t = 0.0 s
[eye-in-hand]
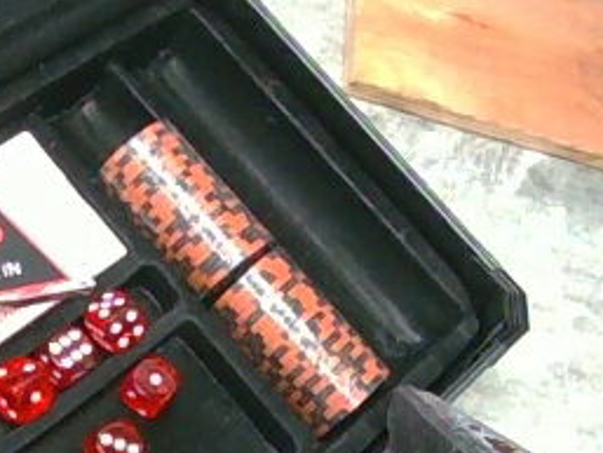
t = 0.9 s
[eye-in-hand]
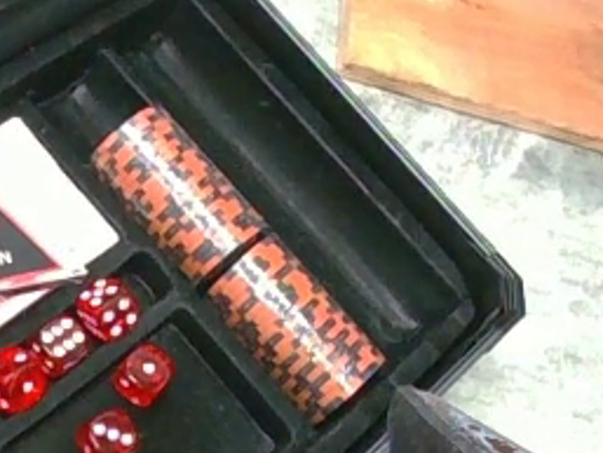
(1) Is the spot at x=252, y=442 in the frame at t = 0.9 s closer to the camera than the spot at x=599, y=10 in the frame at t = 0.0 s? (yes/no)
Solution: Yes.
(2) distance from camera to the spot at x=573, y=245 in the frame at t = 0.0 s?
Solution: 530 millimetres.
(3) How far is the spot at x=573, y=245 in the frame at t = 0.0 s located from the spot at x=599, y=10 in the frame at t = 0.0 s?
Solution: 145 millimetres.
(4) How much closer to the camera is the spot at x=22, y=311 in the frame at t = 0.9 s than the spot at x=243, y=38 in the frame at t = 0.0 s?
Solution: 85 millimetres.
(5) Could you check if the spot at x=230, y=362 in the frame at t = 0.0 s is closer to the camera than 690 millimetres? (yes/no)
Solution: Yes.
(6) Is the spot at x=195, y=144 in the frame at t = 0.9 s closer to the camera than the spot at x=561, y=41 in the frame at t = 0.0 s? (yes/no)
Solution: Yes.
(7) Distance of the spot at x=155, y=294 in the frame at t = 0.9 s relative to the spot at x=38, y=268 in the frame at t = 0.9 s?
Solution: 62 millimetres.
